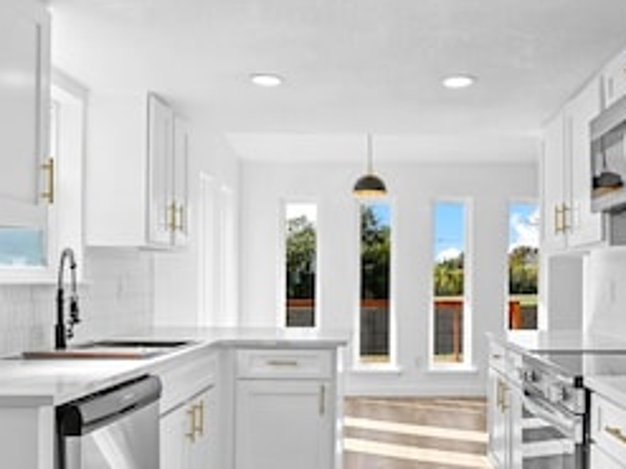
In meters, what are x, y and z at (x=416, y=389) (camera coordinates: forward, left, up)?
(8.25, -1.02, -1.51)

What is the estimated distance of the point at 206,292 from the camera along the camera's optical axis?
683 cm

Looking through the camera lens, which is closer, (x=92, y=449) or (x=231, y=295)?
(x=92, y=449)

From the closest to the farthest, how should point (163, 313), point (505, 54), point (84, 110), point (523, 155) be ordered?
point (505, 54) → point (84, 110) → point (163, 313) → point (523, 155)

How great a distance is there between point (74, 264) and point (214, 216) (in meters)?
3.31

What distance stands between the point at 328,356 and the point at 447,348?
4.37m

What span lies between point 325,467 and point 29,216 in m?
2.02

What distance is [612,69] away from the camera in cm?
353

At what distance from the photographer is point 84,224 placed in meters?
4.25

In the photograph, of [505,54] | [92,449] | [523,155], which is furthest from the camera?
[523,155]

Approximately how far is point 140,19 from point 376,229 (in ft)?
17.8

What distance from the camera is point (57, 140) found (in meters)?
4.16

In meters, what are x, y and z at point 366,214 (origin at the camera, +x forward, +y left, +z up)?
(8.45, -0.54, 0.19)

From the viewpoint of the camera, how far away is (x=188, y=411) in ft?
12.0

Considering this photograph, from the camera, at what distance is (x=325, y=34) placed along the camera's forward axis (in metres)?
3.35

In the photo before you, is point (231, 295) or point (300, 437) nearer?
point (300, 437)

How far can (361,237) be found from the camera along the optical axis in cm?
842

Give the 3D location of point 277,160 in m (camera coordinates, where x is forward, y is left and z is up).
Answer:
(8.44, 0.32, 0.70)

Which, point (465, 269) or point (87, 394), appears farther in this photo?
point (465, 269)

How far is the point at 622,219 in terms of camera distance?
3.67 m

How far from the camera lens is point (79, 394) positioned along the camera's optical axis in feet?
7.89

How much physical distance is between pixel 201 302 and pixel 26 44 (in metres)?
3.83

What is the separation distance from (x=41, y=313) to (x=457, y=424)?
3876mm
